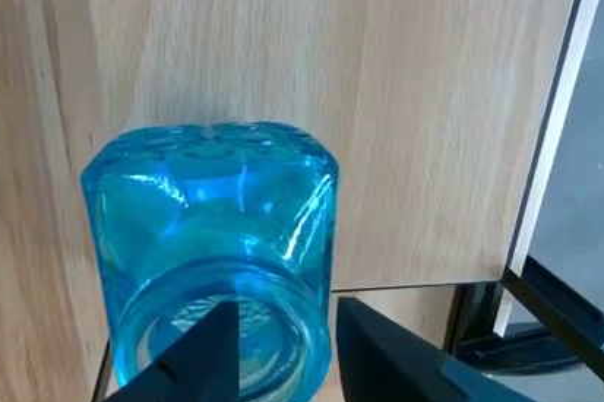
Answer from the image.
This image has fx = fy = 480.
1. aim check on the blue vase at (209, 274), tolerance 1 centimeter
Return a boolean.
false
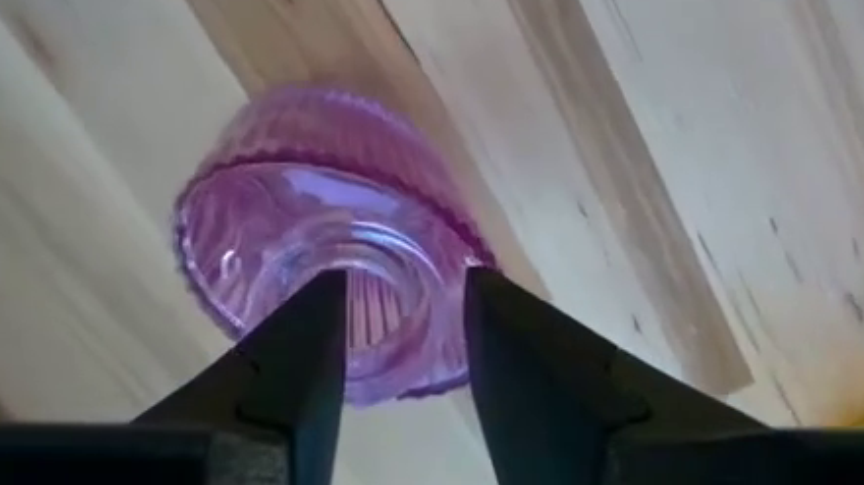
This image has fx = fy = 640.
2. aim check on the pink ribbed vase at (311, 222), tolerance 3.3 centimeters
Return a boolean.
true
